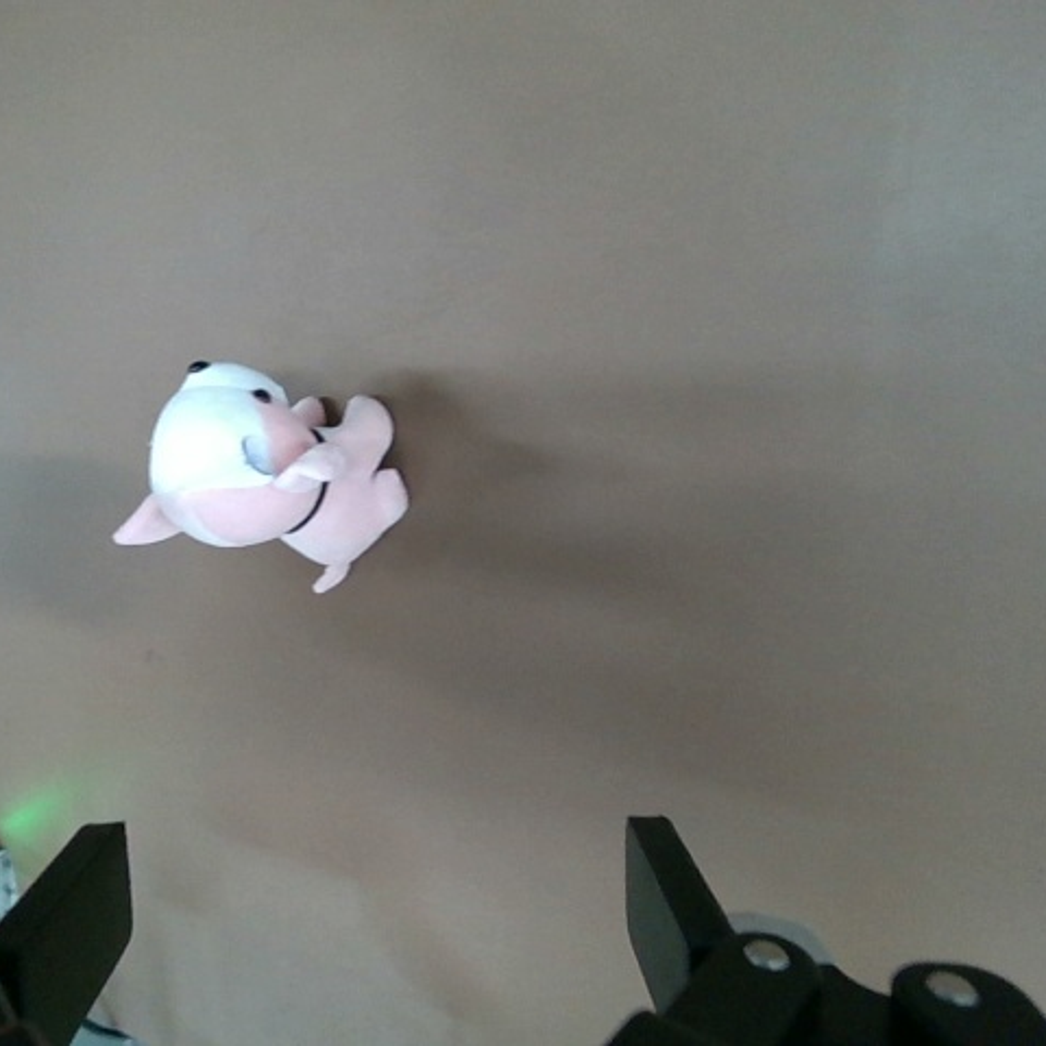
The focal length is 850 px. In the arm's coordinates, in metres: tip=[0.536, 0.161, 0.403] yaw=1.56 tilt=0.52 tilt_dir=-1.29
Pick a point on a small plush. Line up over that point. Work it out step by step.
Small plush: at (247, 469)
Spot straight below the gripper: (734, 469)
Error right in the image ≈ -0.241 m
Error up in the image ≈ 0.008 m
Image right, in the arm's axes = (cos(yaw), sin(yaw)) = (cos(1.56), sin(1.56)) = (0.011, 1.000)
Image up, in the arm's axes = (-sin(yaw), cos(yaw)) = (-1.000, 0.011)
Move = error right * image right + error up * image up = -0.241 * (0.011, 1.000) + 0.008 * (-1.000, 0.011) = (-0.011, -0.241) m
New position = tip + move = (0.536, 0.161) + (-0.011, -0.241) = (0.525, -0.080) m
Length of the move = sqrt((-0.011)^2 + (-0.241)^2) = 0.241 m
Already lined up (within 0.02 m)? 0.241 >= 0.02, so no
